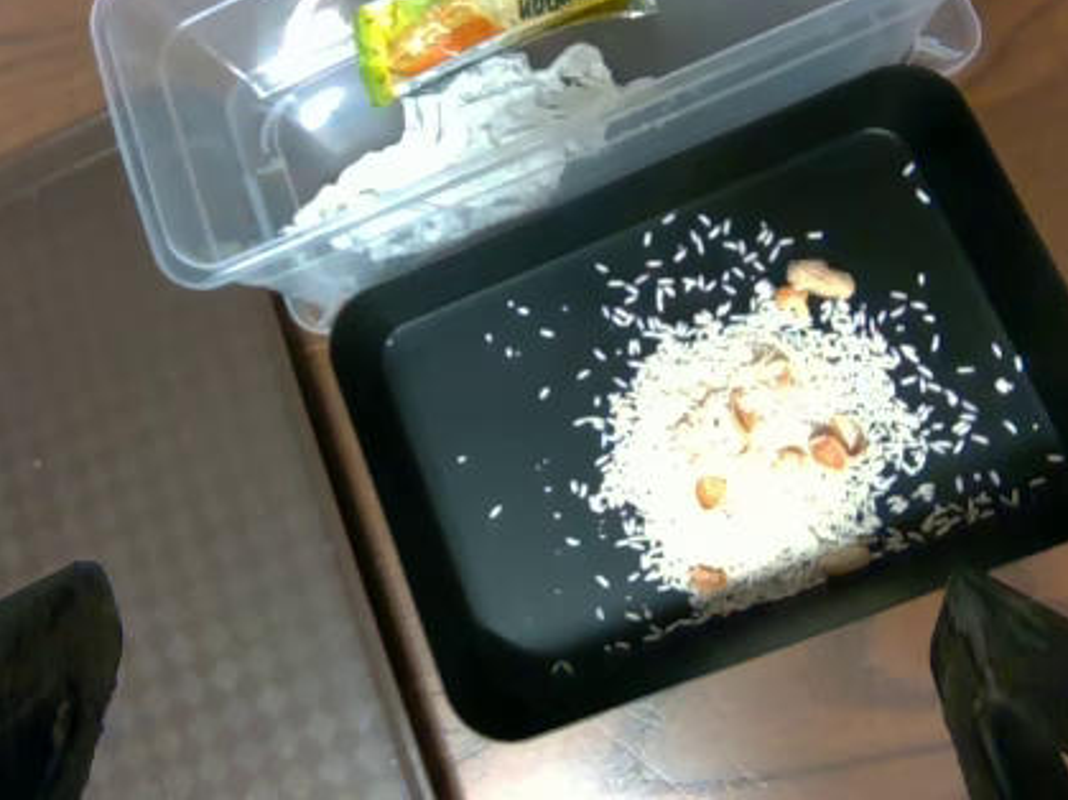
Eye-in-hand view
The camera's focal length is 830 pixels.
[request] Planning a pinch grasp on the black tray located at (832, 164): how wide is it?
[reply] 27.5 cm
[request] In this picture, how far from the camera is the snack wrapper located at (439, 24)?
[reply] 36.6 cm
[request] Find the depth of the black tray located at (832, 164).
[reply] 35.9 cm
